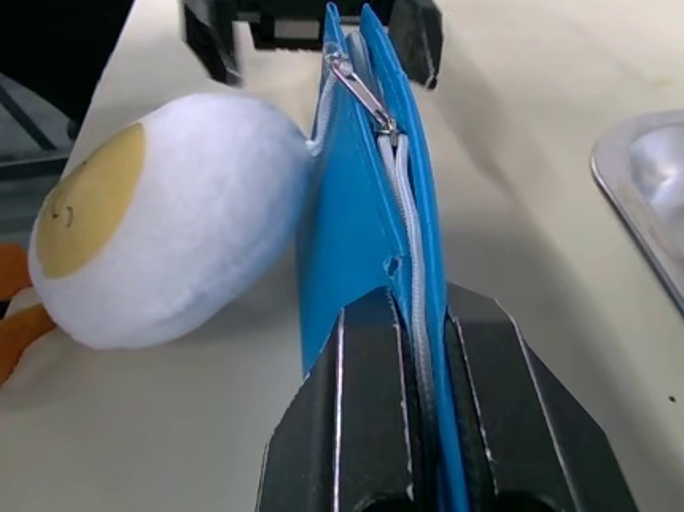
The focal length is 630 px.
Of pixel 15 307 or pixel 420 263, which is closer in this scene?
pixel 420 263

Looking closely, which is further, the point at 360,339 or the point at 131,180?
the point at 131,180

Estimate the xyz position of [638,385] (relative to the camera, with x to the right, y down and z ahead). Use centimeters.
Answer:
(7.6, 3.3, 16.0)

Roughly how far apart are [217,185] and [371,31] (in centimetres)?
5.7

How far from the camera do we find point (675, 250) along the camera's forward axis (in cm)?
19.6

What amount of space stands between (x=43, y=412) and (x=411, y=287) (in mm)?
136

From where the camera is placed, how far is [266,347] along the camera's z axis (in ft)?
0.608

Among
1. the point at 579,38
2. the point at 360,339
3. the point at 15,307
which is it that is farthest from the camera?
the point at 579,38

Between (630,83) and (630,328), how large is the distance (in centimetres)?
16.9

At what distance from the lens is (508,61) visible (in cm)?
32.7

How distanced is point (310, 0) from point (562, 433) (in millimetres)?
226

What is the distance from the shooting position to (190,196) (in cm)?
15.8

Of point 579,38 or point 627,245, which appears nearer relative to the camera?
point 627,245

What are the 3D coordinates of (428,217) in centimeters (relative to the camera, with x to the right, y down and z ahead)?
(1.2, -0.6, 9.0)

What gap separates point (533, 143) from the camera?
0.258 metres

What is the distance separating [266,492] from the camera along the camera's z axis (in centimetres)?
6.0

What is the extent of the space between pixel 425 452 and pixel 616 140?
21.2 centimetres

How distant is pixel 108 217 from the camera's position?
163 millimetres

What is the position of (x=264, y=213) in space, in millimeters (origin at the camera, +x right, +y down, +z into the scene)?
(-20, -11, 163)

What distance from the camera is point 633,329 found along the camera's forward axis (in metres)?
0.175

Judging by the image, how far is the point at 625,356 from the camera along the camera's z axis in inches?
6.59

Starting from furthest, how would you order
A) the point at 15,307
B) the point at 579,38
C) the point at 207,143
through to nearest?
the point at 579,38, the point at 15,307, the point at 207,143

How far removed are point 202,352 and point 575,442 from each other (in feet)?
0.462
